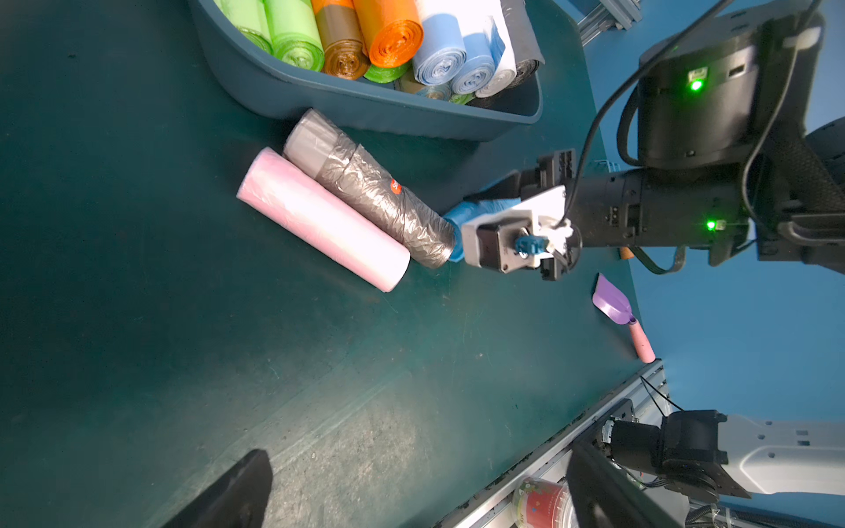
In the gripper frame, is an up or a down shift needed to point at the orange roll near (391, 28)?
up
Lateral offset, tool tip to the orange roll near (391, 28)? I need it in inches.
left 0.7 inches
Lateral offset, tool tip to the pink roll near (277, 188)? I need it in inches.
left 3.6 inches
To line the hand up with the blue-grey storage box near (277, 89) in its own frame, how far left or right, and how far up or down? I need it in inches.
left 3.5 inches, up 4.2 inches
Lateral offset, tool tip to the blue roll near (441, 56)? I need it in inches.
right 0.8 inches
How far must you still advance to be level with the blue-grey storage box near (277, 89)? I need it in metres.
0.159 metres
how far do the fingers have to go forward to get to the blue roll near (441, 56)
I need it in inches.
9.4 inches
